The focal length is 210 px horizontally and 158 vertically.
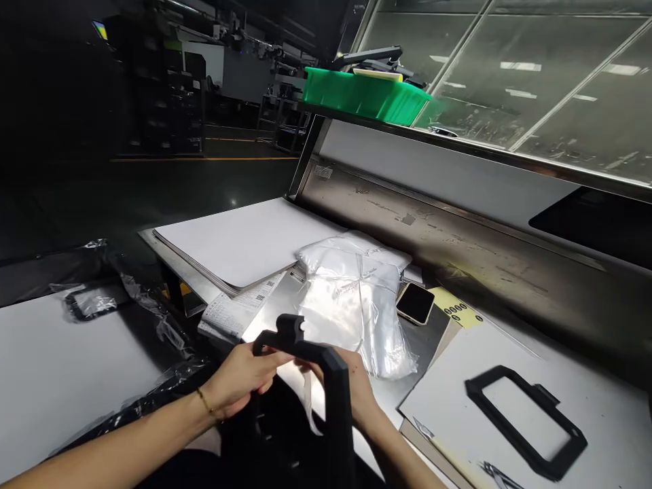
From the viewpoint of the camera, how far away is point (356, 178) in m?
0.71

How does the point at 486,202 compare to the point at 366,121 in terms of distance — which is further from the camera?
the point at 486,202

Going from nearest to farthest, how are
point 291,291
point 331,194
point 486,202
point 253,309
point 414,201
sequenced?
point 253,309 → point 291,291 → point 486,202 → point 414,201 → point 331,194

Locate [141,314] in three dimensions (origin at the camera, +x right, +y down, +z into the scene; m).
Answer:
(-0.541, 0.273, 0.558)

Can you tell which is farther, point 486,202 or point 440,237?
point 440,237

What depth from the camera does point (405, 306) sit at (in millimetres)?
543

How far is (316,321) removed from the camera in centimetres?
42.5

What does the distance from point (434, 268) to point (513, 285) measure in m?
0.18

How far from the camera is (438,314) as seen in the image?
583 mm

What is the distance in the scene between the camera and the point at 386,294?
0.53 meters

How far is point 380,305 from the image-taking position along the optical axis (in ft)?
1.62

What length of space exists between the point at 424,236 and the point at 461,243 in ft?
0.29

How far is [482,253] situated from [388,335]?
401 millimetres

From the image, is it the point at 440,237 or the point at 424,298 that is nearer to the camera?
the point at 424,298

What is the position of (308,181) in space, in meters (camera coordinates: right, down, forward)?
(-0.069, -0.315, 0.793)

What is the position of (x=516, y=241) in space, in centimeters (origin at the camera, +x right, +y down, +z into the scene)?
(44.8, -1.3, 59.4)

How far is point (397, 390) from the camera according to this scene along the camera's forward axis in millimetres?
389

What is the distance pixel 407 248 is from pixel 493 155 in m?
0.41

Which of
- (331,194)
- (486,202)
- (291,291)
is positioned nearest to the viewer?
(291,291)

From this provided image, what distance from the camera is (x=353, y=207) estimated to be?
0.75m

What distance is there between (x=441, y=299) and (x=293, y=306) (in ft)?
1.36

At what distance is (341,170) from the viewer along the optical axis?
72.3 cm

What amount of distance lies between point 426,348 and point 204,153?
3919mm
